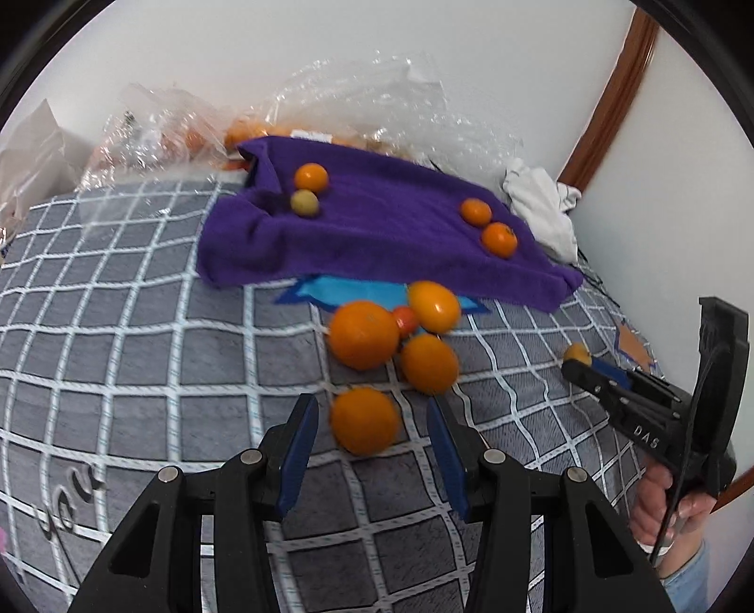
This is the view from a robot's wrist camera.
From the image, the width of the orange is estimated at 1.3 in.
